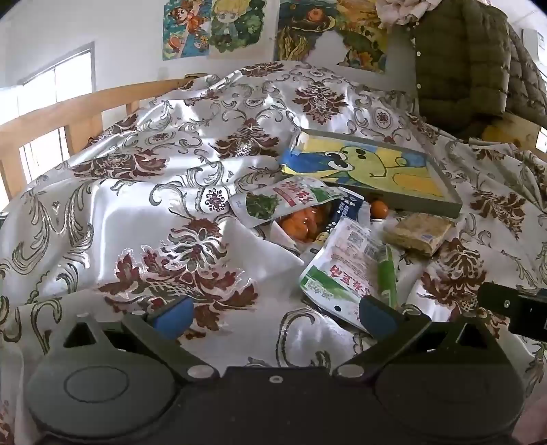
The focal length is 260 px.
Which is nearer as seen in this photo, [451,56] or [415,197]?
[415,197]

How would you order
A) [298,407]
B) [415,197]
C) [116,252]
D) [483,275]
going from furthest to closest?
[415,197] → [483,275] → [116,252] → [298,407]

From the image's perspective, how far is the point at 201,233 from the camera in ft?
0.928

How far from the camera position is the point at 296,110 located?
0.676 m

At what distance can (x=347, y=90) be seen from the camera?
72.1 cm

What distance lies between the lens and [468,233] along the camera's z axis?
0.353 meters

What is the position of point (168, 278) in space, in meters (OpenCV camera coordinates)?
(-0.113, 0.045, 0.249)

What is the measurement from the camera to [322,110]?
0.677 m

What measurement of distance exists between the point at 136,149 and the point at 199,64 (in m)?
0.888

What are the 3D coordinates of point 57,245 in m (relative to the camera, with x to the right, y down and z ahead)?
(-0.235, 0.010, 0.199)

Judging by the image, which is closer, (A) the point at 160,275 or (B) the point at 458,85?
(A) the point at 160,275

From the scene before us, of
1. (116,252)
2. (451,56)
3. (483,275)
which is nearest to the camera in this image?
(116,252)

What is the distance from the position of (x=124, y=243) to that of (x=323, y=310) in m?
0.218

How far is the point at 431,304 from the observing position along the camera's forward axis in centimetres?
23.3

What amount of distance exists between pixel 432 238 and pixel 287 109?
21.32 inches

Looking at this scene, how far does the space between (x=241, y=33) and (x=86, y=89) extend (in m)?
1.012

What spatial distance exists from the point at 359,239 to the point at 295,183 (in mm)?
134

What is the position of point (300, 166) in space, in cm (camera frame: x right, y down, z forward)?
(5.2, -14.8, 52.9)

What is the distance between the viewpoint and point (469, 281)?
287 millimetres

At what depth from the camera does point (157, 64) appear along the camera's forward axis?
1003mm

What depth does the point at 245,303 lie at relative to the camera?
246 mm

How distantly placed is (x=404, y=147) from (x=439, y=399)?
2.486 feet
